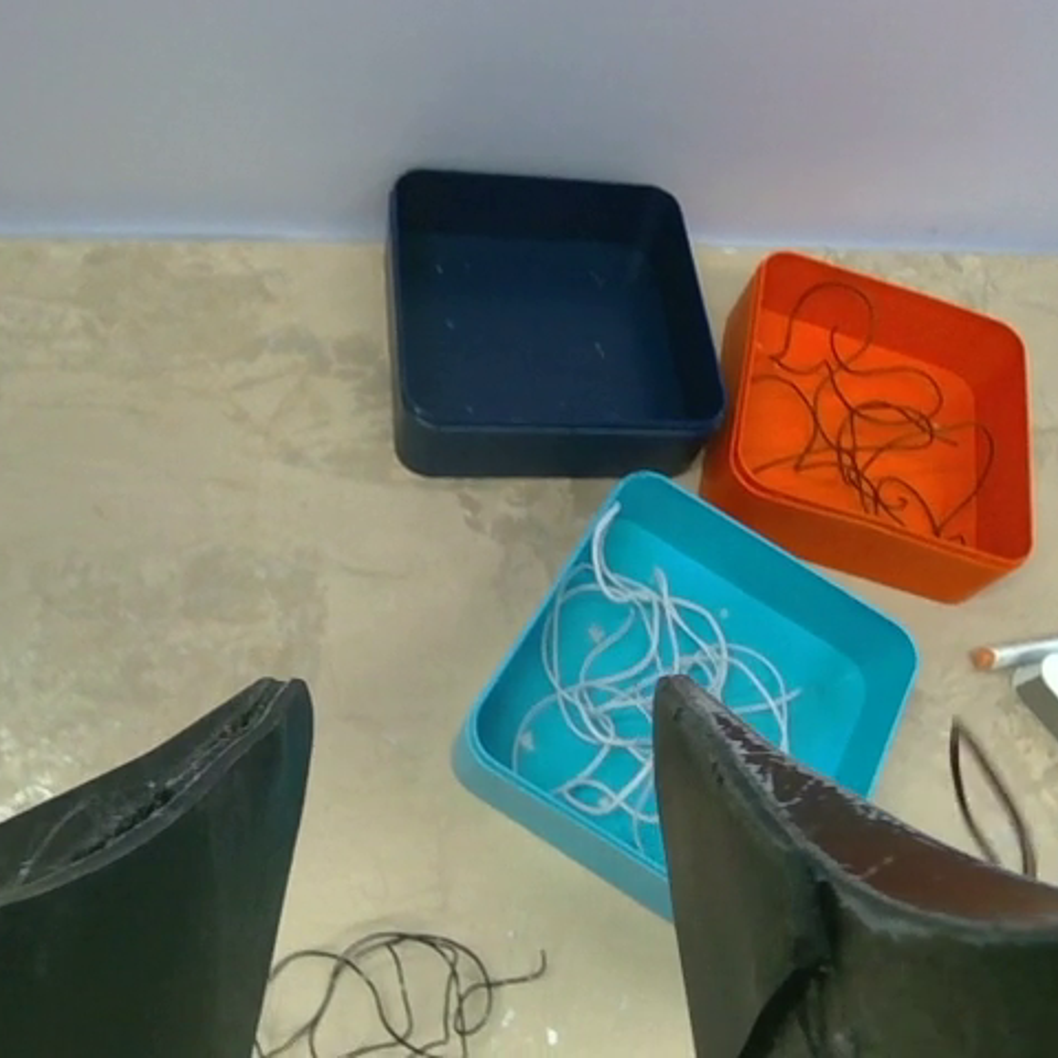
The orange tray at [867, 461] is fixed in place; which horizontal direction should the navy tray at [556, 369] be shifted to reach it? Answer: Right.
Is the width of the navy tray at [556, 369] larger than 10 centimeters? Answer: Yes.
